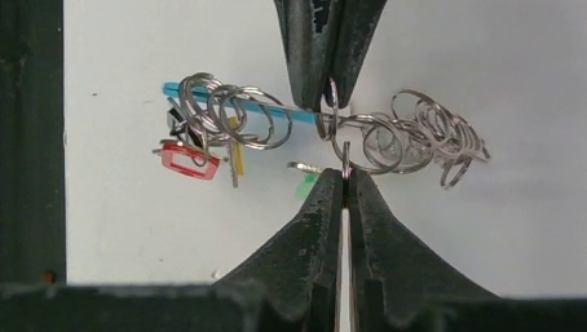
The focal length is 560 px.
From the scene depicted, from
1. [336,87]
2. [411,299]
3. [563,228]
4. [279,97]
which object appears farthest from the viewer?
[563,228]

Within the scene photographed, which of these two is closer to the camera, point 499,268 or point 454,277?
point 454,277

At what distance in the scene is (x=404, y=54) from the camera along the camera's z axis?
32.5 centimetres

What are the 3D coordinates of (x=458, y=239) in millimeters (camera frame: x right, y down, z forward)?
(96, 43, 320)

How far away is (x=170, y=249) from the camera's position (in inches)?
11.56

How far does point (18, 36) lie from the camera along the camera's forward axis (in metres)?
0.300

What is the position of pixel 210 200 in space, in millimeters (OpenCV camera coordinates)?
(-42, 18, 299)

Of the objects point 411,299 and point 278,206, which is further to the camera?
point 278,206

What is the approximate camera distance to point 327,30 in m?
0.127

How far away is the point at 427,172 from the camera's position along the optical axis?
320mm

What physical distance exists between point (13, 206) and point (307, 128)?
152mm

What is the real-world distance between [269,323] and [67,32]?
0.293 meters

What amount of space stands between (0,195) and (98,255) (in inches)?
2.24

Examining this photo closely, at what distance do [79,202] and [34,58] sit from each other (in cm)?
8.0

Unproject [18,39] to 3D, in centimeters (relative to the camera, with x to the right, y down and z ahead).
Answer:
(-14.2, -6.7, 30.0)

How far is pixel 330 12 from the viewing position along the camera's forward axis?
12.3 centimetres

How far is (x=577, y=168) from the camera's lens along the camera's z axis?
0.337 meters

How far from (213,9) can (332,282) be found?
0.831ft

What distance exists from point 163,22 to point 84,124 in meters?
0.067

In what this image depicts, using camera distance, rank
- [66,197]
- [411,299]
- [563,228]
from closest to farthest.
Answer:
[411,299] → [66,197] → [563,228]

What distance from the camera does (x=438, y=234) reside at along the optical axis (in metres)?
0.318

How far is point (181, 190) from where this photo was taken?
29.7 centimetres

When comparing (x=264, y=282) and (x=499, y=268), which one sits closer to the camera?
(x=264, y=282)
